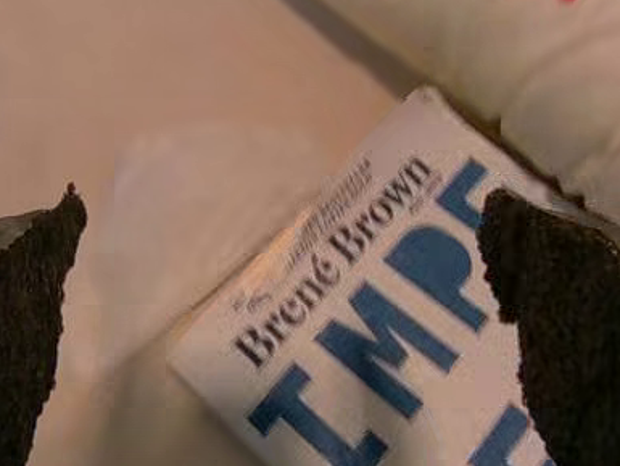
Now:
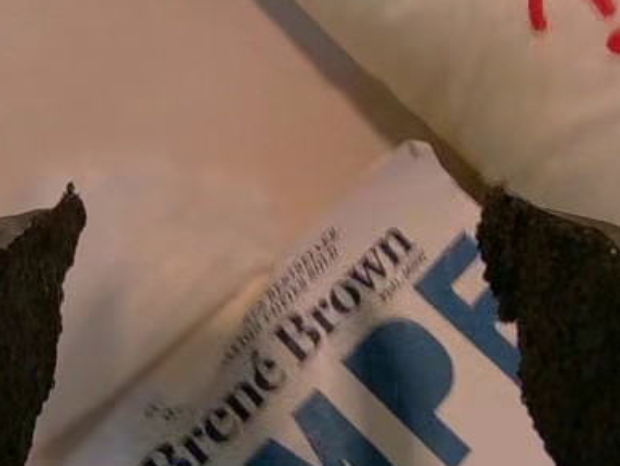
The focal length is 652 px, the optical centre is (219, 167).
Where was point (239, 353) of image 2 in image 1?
[301, 257]
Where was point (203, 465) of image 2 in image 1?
[282, 341]
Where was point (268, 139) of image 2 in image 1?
[307, 107]
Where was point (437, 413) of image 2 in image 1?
[461, 292]
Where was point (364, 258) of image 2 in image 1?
[394, 181]
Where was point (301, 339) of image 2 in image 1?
[350, 244]
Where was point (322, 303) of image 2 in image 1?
[363, 217]
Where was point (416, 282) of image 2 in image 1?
[436, 197]
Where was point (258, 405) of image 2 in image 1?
[319, 295]
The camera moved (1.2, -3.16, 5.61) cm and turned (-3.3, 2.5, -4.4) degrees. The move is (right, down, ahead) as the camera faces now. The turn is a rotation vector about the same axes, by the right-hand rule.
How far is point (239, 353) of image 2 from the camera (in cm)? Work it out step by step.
Match in image 1: (301, 257)
Lens distortion: small
With the camera's turn undone = (301, 257) rotated by (3.3, -2.5, 4.4) degrees = (266, 224)
Disparity in y = 224 - 353 = -129 px
Pixels from centre = 224 - 167 = 57 px
Depth = (focal length * move down - pixels from centre * move ahead) / disparity = (652 * (-3.16) - 57 * 5.61) / (-129) = (-2060.32 - 319.77) / (-129) = -2380.09 / (-129) = 18.5 cm
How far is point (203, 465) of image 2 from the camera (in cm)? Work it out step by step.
Match in image 1: (282, 341)
Lens distortion: small
With the camera's turn undone = (282, 341) rotated by (3.3, -2.5, 4.4) degrees = (241, 304)
Disparity in y = 304 - 465 = -161 px
Pixels from centre = 304 - 167 = 137 px
Depth = (focal length * move down - pixels from centre * move ahead) / disparity = (652 * (-3.16) - 137 * 5.61) / (-161) = (-2060.32 - 768.57) / (-161) = -2828.89 / (-161) = 17.6 cm
